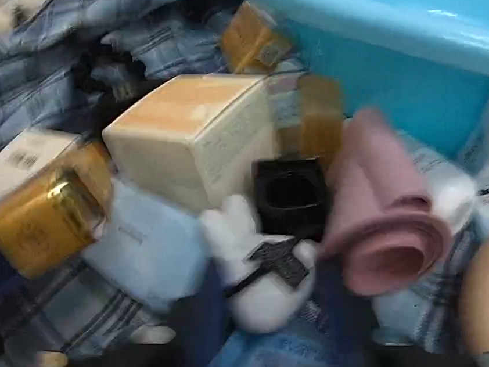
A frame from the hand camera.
1. Grasp planning: width of the tan box at pixel (189, 142)? Measure in centimeters. Reply in plain English.
Around 7 centimeters across.
2. camera to the white plush bunny clip distance pls
Measure in centimeters. Reply in plain English.
The white plush bunny clip sits about 11 centimeters away.
3. Please tell me the depth of the tan box at pixel (189, 142) as seen from the camera. Measure in centimeters. Reply in plain English.
Maybe 13 centimeters.
